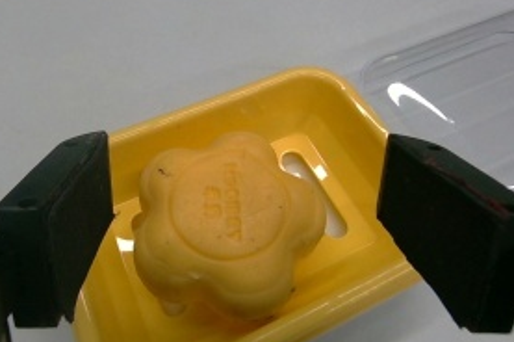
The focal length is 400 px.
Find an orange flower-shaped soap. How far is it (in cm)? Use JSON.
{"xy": [231, 223], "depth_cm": 12.4}
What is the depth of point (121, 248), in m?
0.157
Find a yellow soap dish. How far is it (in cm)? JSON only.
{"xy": [331, 99], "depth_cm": 17.1}
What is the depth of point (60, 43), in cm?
23.4
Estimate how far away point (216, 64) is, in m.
0.223
